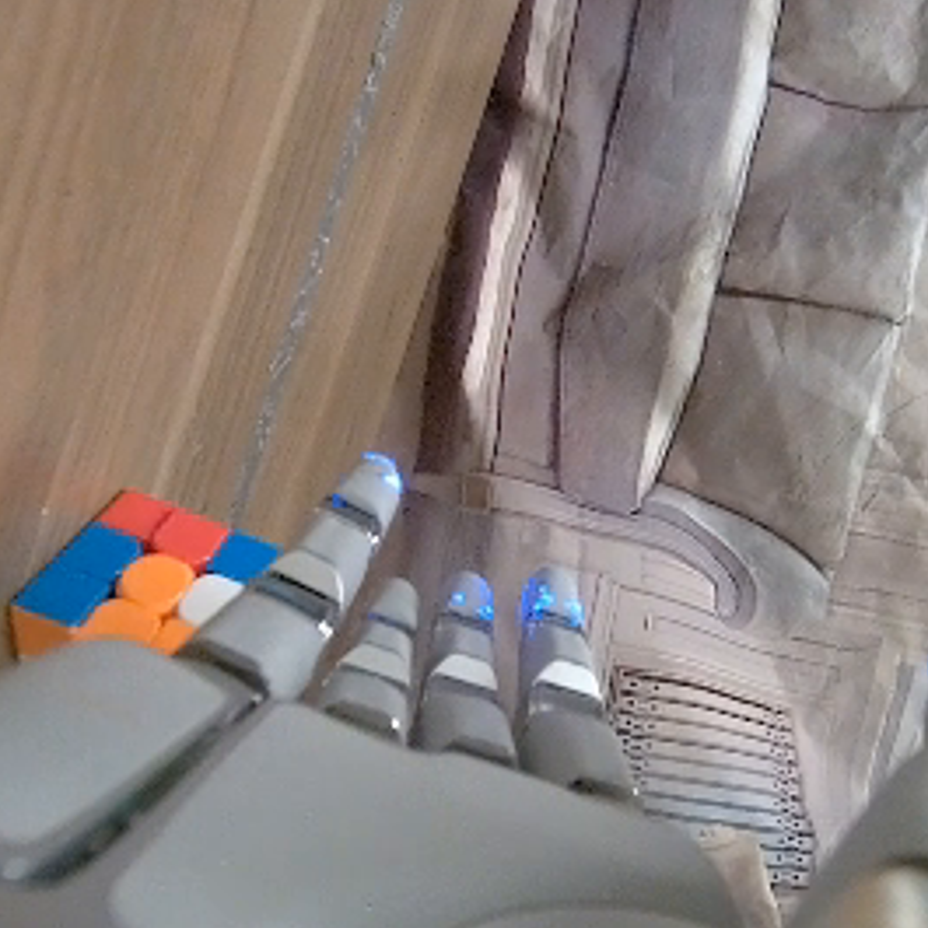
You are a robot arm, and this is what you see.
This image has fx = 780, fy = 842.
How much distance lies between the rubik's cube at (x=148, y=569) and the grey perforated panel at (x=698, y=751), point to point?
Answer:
447mm.
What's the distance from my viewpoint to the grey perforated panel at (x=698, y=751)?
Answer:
593mm.
